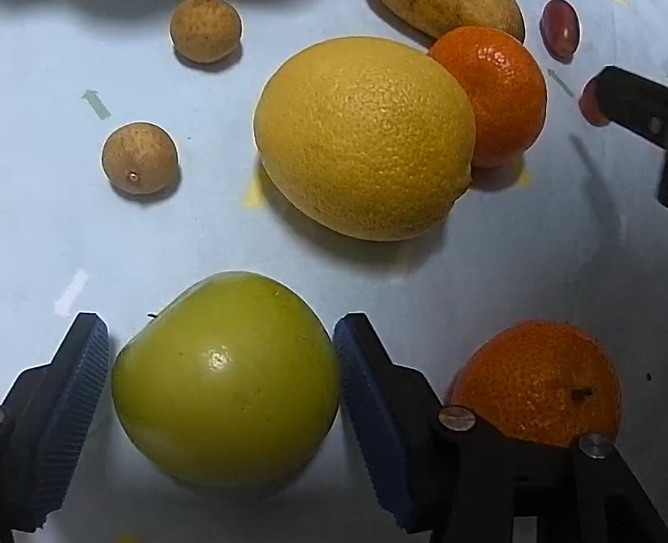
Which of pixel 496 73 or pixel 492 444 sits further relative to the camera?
pixel 496 73

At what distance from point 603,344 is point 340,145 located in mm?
113

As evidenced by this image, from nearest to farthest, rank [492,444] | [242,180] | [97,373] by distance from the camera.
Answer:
[492,444], [97,373], [242,180]

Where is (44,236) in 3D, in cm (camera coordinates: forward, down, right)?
(12.9, -0.9, -8.5)

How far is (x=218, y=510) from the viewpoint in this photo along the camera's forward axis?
0.369 ft

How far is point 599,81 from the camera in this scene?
0.15 metres

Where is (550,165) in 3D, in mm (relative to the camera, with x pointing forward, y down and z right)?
(173, -36, 84)

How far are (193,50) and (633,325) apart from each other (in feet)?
0.61

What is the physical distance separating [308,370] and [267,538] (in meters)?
0.05

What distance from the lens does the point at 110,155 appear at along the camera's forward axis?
128mm

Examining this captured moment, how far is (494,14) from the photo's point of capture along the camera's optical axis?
0.543ft

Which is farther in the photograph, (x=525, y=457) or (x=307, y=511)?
(x=307, y=511)

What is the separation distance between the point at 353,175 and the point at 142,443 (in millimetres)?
74

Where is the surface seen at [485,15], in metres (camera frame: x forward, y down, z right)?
(0.165, -0.093, 0.062)

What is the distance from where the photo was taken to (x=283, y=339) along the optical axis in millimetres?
91

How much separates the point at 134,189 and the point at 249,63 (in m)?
0.07

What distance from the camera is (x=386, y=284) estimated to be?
0.14 m

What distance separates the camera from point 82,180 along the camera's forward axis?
13.8 cm

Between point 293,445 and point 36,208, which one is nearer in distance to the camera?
point 293,445

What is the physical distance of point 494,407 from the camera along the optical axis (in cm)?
10.9

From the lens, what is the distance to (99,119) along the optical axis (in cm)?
14.8

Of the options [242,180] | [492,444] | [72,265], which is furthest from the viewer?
[242,180]

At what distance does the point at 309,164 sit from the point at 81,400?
0.243 ft
